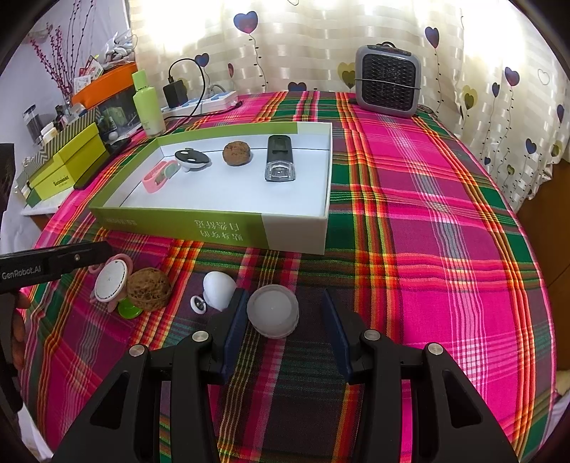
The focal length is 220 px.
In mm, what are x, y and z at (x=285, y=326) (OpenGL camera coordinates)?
(1, -45, -106)

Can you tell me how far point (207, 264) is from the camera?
15.0 centimetres

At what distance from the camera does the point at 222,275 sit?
11.5 cm

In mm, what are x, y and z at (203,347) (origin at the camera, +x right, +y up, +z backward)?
(-29, -39, -69)

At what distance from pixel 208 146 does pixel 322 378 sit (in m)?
0.272

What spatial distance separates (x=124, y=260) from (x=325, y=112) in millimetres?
360

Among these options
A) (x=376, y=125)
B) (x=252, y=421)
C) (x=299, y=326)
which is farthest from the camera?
(x=376, y=125)

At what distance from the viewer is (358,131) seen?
0.878ft

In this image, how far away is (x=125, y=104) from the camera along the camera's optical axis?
42.8 centimetres

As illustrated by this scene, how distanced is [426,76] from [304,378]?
2.213 feet

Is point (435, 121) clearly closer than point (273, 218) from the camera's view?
No

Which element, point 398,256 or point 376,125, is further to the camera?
point 376,125

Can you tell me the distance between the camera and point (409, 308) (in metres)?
0.113

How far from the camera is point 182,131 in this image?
0.344 metres

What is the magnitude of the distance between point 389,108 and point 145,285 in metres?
0.415

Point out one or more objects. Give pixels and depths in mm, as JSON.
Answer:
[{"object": "walnut", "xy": [148, 289], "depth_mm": 114}, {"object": "white disc", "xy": [111, 278], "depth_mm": 112}, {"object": "translucent round cap", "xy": [273, 308], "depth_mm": 109}, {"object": "small grey heater", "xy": [388, 84], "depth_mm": 269}]

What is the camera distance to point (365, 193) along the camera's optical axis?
0.181m

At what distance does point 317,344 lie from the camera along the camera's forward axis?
0.109 meters
